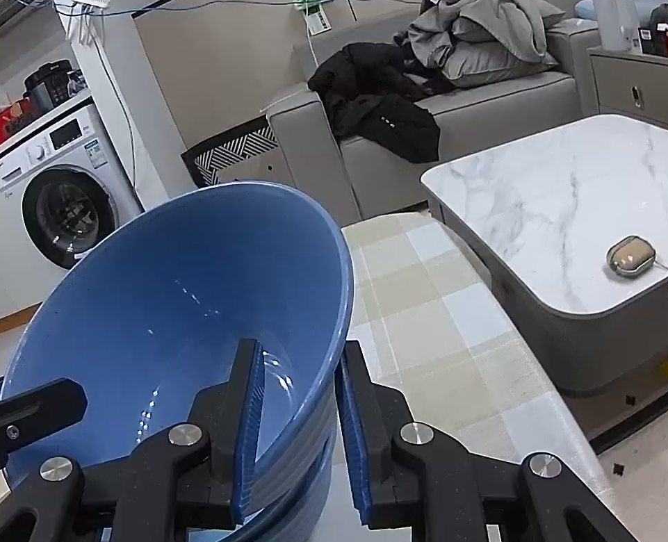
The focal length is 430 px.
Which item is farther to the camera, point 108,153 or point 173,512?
point 108,153

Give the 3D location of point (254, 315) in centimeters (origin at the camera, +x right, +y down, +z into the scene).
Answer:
(-3.9, 2.2, 20.7)

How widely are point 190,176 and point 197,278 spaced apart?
2.17 m

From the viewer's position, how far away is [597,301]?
1.533 feet

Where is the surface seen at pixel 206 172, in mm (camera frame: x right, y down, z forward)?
(-729, -561, 2304)

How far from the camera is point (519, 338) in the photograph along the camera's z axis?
0.35m

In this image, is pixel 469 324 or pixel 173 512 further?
pixel 469 324

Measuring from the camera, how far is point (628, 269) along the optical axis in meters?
0.47

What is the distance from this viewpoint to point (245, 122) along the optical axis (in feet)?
7.30

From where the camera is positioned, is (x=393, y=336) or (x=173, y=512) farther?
(x=393, y=336)

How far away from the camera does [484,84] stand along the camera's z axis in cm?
162.5

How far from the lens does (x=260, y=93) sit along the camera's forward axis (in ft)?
7.10

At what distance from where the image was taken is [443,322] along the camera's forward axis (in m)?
0.40

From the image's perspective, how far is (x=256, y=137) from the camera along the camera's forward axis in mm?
2249

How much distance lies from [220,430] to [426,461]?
1.68 inches

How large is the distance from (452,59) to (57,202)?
6.459ft

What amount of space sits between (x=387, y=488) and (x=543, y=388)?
0.912 ft

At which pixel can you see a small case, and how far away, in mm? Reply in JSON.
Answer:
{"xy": [628, 256], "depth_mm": 476}
